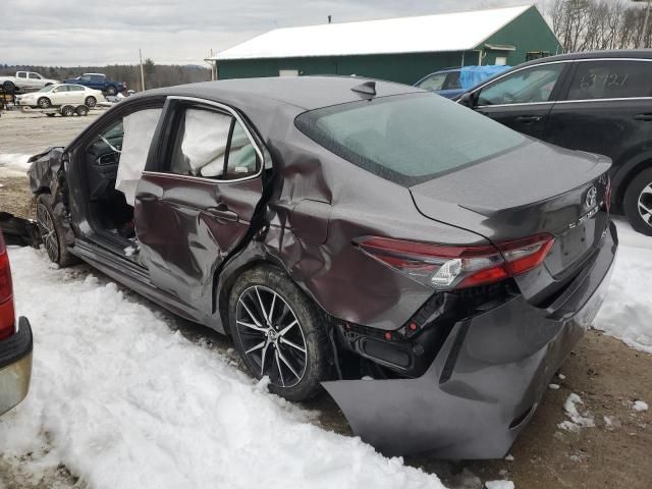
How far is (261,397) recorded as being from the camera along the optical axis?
8.92 ft

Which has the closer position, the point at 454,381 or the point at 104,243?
the point at 454,381

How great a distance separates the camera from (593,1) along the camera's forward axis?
1960 inches

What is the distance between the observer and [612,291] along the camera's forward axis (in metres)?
3.73

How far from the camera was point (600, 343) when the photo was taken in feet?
11.0

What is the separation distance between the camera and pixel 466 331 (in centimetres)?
198

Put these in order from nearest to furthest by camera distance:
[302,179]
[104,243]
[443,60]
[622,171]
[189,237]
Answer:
1. [302,179]
2. [189,237]
3. [104,243]
4. [622,171]
5. [443,60]

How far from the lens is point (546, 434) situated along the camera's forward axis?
2572mm

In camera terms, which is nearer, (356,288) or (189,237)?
(356,288)

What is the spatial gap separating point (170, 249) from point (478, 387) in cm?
200

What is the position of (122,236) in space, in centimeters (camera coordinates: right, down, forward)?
(-168, -6, 443)

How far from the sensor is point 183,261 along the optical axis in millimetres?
3145

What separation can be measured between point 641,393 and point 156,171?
3037mm

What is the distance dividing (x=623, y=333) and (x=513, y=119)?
10.1 feet

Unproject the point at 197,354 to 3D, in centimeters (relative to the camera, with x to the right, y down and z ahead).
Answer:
(-76, 65, 316)

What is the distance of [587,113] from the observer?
17.4 feet

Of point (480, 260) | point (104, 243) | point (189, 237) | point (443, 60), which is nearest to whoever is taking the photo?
point (480, 260)

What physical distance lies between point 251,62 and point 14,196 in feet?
78.0

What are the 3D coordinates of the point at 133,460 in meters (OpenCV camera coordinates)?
(-0.83, 0.94, 2.33)

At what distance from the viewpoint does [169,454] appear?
2.36 meters

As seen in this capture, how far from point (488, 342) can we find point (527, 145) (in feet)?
4.60

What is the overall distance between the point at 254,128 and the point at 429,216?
1123 mm
